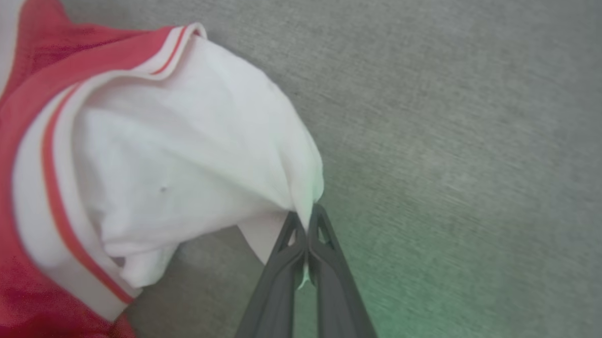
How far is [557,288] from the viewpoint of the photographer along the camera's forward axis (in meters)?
0.118

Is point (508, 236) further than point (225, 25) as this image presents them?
No

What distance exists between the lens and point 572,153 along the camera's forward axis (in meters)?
0.130

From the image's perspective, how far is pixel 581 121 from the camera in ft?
0.438

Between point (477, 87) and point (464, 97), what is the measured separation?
0.010 meters

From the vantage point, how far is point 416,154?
0.132 meters

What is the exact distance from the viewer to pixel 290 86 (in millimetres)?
143

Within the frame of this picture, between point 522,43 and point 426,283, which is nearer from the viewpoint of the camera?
point 426,283

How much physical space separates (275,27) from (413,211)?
0.432ft

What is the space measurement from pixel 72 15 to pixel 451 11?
0.814 ft

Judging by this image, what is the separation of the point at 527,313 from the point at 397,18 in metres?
0.172

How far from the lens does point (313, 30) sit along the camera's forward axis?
0.492ft

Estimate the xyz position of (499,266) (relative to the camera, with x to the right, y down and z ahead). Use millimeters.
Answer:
(97, 48, 121)

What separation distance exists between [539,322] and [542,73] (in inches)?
5.29

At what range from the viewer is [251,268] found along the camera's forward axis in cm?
12.6

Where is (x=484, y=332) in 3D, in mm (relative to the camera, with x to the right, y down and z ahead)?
(87, 78, 117)

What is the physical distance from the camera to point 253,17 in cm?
15.4

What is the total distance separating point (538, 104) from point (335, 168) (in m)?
0.120

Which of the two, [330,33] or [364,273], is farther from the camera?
[330,33]

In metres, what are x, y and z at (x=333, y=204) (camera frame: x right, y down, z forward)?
(0.017, 0.018, 0.129)

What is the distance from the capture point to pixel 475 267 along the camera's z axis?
12.1cm
